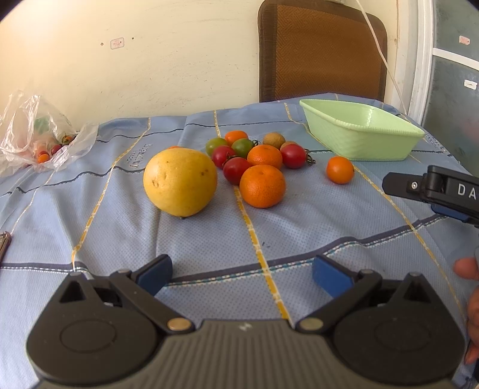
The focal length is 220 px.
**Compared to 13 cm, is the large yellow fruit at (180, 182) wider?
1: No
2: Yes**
1

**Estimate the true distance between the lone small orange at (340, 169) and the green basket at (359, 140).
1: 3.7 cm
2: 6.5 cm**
2

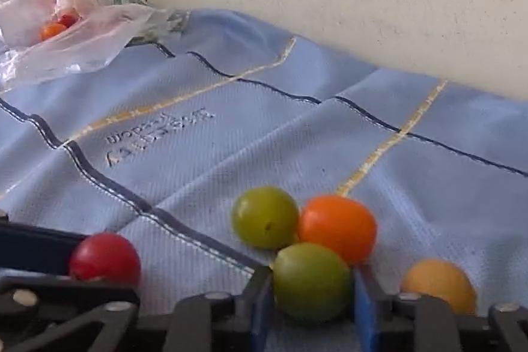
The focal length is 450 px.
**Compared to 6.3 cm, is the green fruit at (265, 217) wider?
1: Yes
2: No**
2

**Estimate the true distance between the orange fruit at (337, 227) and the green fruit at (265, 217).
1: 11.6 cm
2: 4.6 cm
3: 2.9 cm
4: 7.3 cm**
3

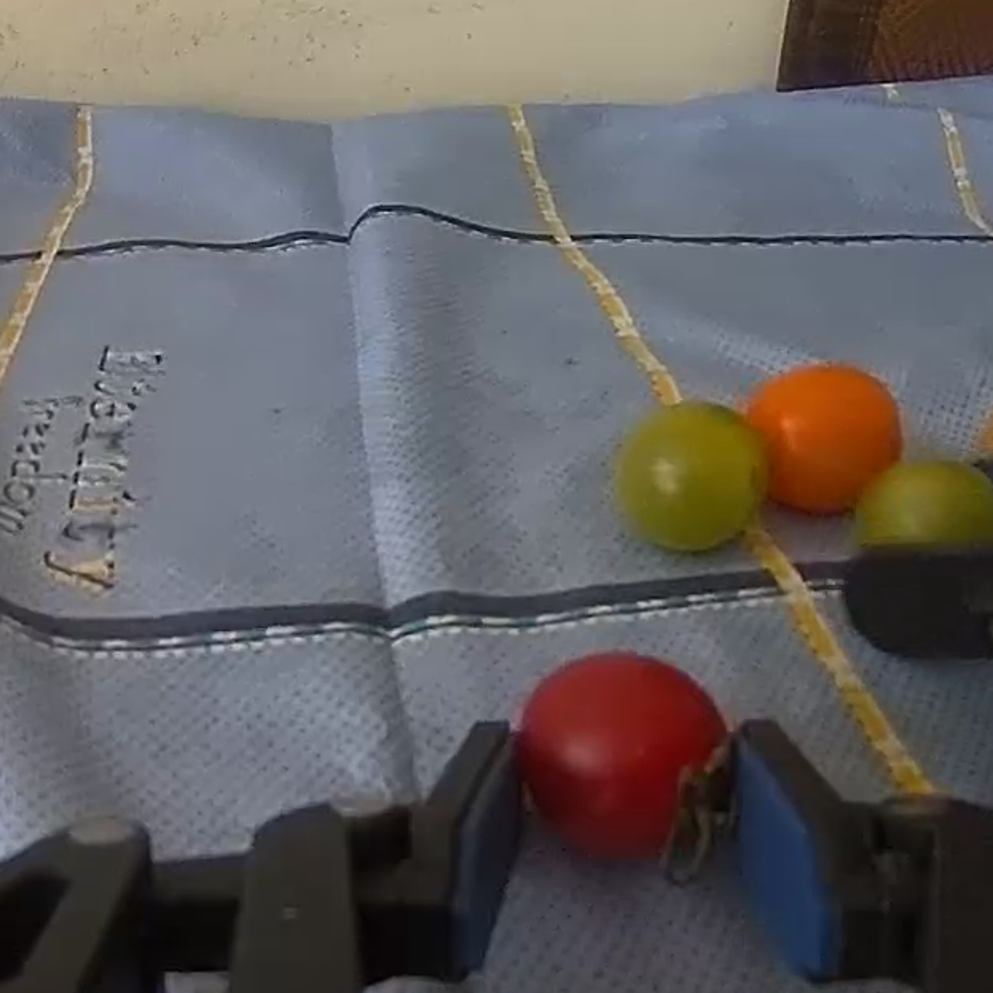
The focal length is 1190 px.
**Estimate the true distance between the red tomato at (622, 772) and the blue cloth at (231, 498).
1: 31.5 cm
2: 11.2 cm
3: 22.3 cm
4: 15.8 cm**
2

